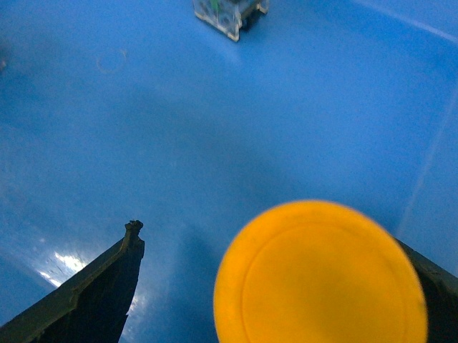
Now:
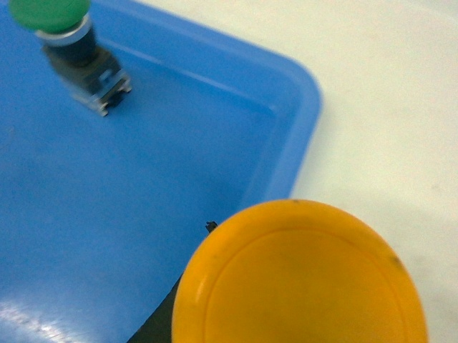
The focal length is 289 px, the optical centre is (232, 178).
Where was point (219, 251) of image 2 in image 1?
moved
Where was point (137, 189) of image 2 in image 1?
[277, 138]
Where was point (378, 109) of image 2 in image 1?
out of view
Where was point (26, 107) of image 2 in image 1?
[141, 27]
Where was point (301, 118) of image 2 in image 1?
out of view
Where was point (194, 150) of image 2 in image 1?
[351, 95]
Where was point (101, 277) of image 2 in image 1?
hidden
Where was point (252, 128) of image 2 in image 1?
[434, 73]
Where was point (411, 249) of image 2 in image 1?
out of view
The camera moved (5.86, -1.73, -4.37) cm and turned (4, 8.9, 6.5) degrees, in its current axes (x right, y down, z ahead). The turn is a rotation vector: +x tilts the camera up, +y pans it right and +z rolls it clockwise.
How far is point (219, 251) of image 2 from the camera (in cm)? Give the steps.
In image 1: it moved, so can't triangulate
Estimated depth ≈ 6.9 cm
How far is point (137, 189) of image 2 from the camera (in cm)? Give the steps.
In image 1: (277, 138)
Lens distortion: small
Without the rotation = (277, 138) rotated by (-4, -8.9, -6.5) degrees = (228, 156)
Disparity in x = 228 - 137 = 91 px
Pixels from centre = 228 - 232 = -4 px
Depth = (focal length × move right - pixels from centre × move ahead) / disparity = (289 × 5.86 - (-4) × (-4.37)) / 91 = (1693.54 - 17.48) / 91 = 1676.06 / 91 = 18.4 cm
